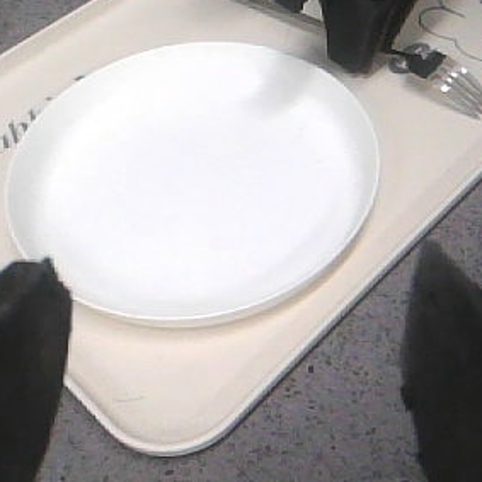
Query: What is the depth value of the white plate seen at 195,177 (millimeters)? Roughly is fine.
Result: 426 millimeters.
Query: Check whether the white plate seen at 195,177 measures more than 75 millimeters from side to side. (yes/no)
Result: Yes.
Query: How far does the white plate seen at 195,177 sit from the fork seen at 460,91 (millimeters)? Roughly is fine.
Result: 153 millimeters.
